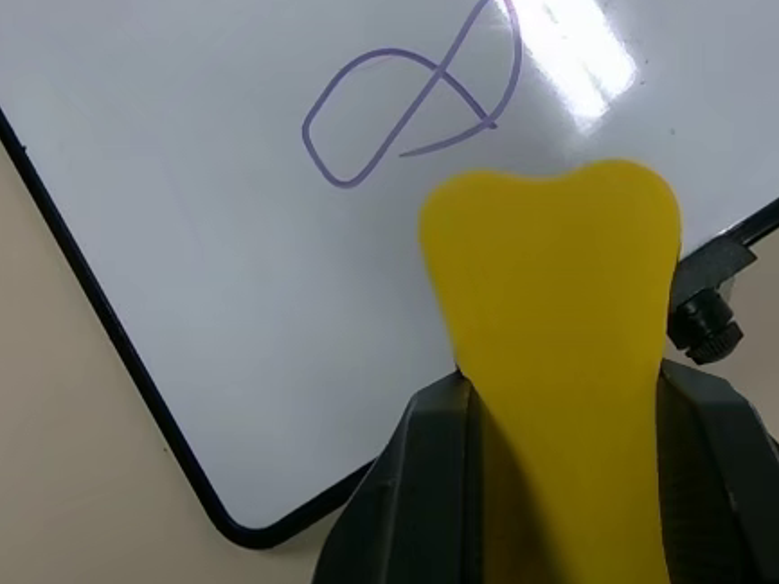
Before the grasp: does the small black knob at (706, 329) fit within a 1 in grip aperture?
Yes
